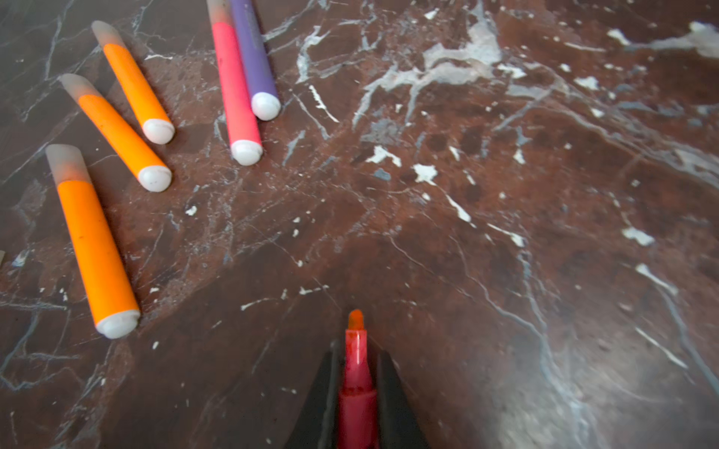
Between the slim pink-red pen at (357, 392) and the point at (498, 155), the one closer to the camera is the slim pink-red pen at (357, 392).
The vector from the point at (202, 89) to the slim pink-red pen at (357, 392) has a length of 191mm.
The photo places the point at (78, 428) at a depth of 119mm.
Comparing the point at (453, 271) and the point at (202, 89), the more distant object is the point at (202, 89).
The point at (494, 242) sits 104mm from the camera.
The distance from the camera to the point at (323, 128) comes out to 138mm.
The point at (285, 338) has a depth from the camera of 111mm.
